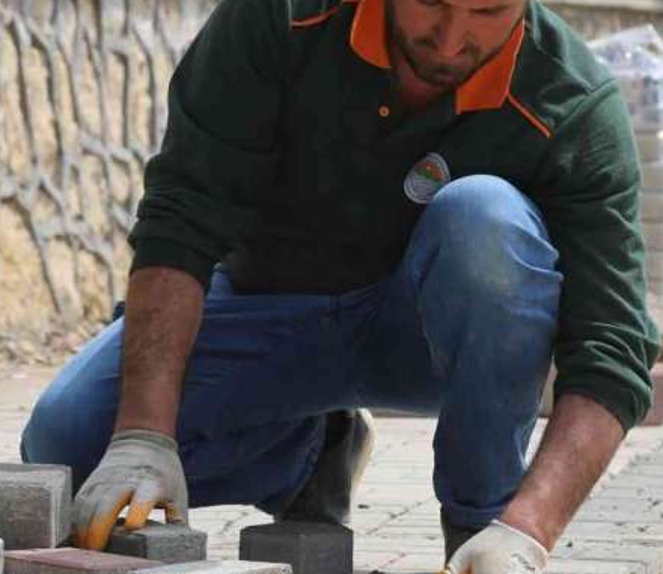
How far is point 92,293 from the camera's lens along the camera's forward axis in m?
15.9

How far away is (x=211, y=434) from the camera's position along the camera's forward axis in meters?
7.58

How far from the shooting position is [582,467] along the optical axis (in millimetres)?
6461

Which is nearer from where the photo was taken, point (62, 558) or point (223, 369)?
point (62, 558)

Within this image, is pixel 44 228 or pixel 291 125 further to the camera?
pixel 44 228

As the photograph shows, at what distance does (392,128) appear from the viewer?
23.0ft

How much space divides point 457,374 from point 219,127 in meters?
0.67

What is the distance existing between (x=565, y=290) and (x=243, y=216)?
0.68 meters

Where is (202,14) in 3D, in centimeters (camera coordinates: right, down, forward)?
(-63, -133, 1777)

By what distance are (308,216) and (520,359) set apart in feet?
2.43

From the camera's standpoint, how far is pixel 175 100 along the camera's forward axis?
7.22 meters

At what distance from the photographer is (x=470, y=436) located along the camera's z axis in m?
6.86

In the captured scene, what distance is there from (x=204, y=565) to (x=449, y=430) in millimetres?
934

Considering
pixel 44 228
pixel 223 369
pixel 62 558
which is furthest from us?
pixel 44 228

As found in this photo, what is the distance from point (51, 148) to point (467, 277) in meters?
8.87

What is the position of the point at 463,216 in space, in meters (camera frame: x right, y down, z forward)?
(0.24, -0.13, 6.73)

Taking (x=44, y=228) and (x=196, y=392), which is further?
(x=44, y=228)

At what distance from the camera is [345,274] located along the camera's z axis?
7.41m

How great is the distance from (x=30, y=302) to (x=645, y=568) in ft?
25.4

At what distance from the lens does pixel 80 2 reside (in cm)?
1590

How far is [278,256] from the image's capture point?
24.5ft

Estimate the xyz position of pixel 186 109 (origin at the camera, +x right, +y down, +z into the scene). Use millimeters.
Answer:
(-283, -346, 7108)

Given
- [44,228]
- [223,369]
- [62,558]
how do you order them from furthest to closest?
1. [44,228]
2. [223,369]
3. [62,558]
